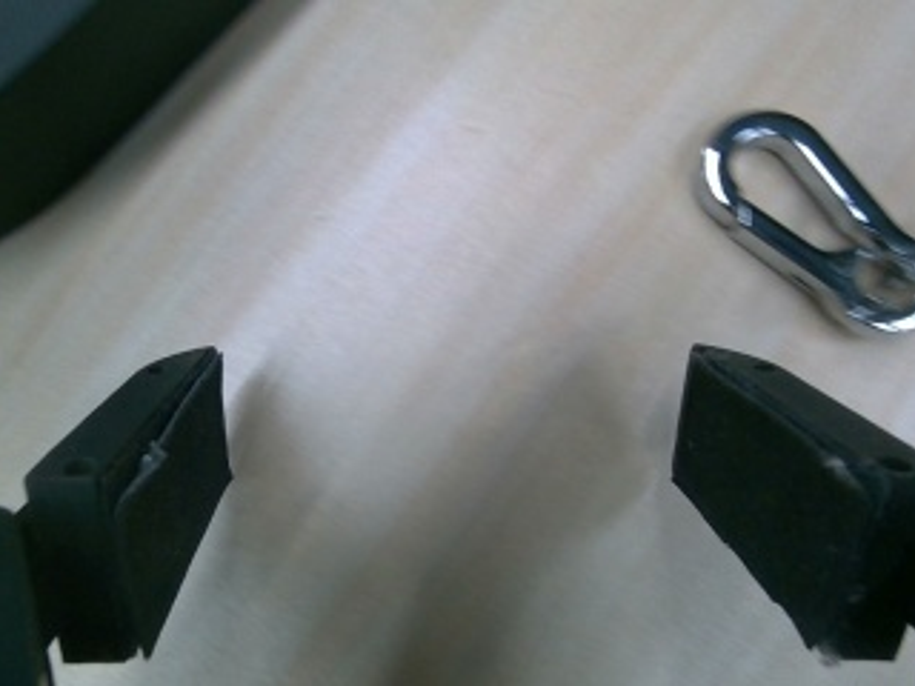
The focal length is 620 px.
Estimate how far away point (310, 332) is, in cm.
11.6
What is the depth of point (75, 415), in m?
0.114
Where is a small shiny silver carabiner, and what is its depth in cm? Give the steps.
Pixel: (873, 281)
Endpoints: (781, 272), (862, 187)
Size in the image = √((862 - 781)² + (272 - 187)²) = 117 px
Actual size ≈ 2.2 cm
Depth = focal length · actual size / size in the image = 620 · 2.2 / 117 = 11.7 cm
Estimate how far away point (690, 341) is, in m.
0.117
